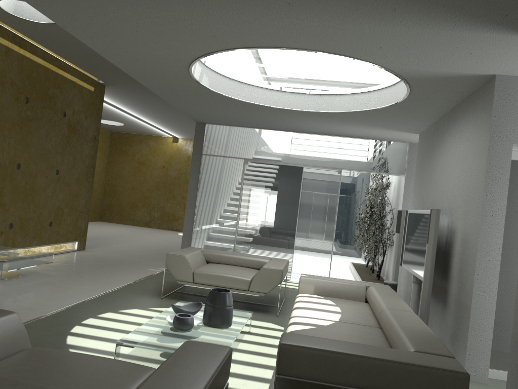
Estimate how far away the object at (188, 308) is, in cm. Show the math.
Edge pixels: (172, 309), (202, 306)
True size: about 27.9 cm
Apparent size = sqrt((202 - 172)^2 + (309 - 306)^2) = 30 px
Focal length: about 450 px
Depth = focal length * true size / apparent size = 450 * 27.9 / 30 = 418.5 cm
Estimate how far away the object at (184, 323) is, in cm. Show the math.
Edge pixels: (172, 322), (194, 322)
True size: about 17.8 cm
Apparent size = 194 - 172 = 22 px
Depth = focal length * true size / apparent size = 450 * 17.8 / 22 = 364.1 cm
